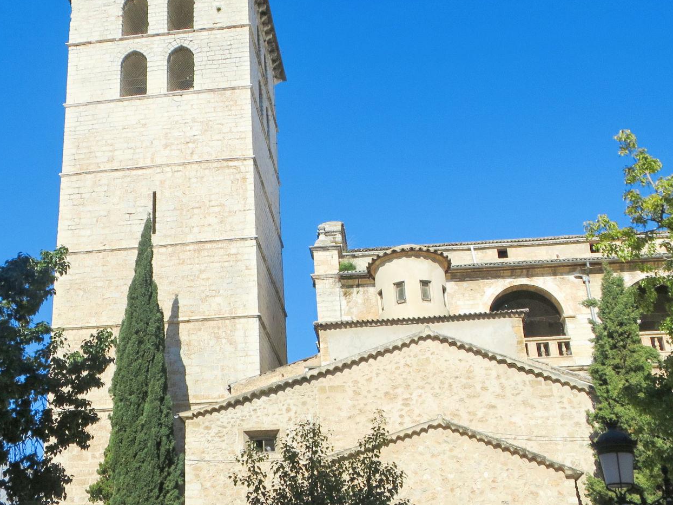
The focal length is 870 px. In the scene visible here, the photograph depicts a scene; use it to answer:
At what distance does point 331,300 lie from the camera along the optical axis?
26.6 meters

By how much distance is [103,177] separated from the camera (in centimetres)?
2697

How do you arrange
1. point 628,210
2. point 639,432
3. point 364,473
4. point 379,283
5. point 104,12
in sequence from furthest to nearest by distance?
1. point 104,12
2. point 379,283
3. point 639,432
4. point 628,210
5. point 364,473

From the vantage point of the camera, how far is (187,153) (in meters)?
27.2

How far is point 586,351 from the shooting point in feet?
82.5

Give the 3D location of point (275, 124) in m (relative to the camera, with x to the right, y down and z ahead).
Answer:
(-2.46, -5.12, 34.70)

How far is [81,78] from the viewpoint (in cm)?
2878

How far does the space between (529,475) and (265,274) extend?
38.9 ft

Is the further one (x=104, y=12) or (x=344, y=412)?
(x=104, y=12)

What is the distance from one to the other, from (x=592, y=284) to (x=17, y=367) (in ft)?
64.7

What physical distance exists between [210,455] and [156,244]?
8203 millimetres

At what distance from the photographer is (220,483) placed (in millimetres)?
19547

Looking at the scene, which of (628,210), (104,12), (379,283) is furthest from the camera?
(104,12)

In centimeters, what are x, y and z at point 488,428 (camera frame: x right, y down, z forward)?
(343, 399, 1984)

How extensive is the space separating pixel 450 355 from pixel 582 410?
3176mm

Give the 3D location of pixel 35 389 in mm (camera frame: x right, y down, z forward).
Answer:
(-3754, 1713, 10657)

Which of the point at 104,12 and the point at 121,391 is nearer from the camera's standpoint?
the point at 121,391

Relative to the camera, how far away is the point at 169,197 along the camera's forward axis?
26.6 metres

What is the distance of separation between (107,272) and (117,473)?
7350mm

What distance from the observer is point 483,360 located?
20.4 m

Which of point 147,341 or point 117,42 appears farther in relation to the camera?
point 117,42

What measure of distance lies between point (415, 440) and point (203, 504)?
197 inches

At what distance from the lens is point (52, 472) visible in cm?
1086
